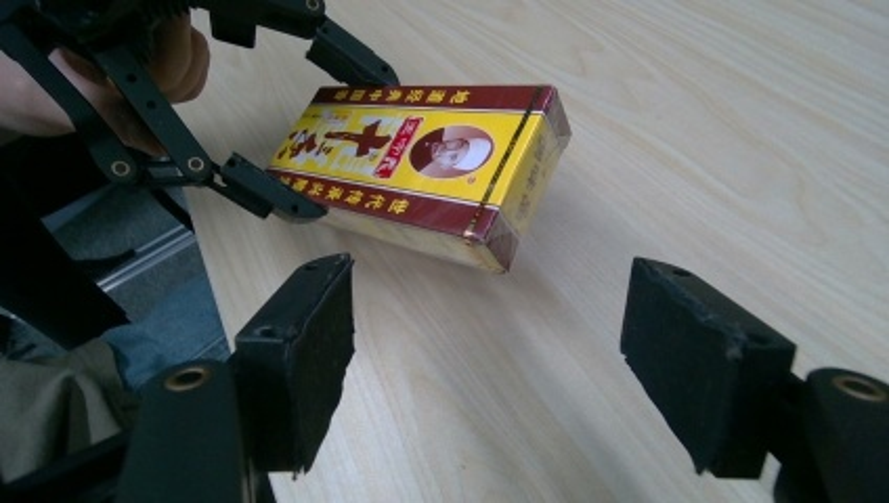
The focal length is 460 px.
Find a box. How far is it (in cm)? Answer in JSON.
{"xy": [424, 160], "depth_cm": 15.8}
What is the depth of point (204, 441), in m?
0.053
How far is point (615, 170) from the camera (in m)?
0.221
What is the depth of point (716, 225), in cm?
19.4
